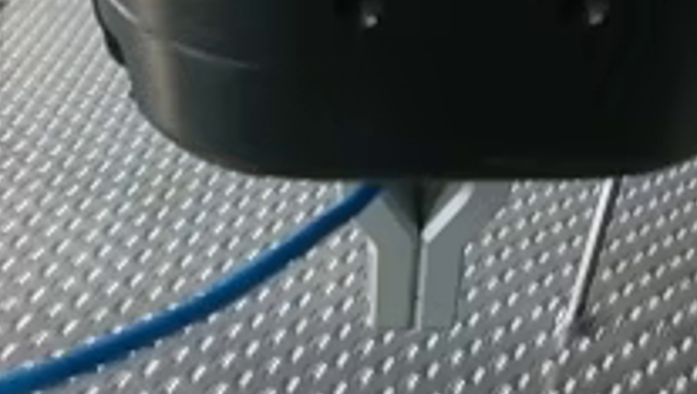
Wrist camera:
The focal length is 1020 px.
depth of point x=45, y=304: 0.45 m
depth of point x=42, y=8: 0.75 m
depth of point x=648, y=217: 0.58 m
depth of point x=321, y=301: 0.48 m
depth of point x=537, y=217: 0.57 m
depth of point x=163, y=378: 0.42 m
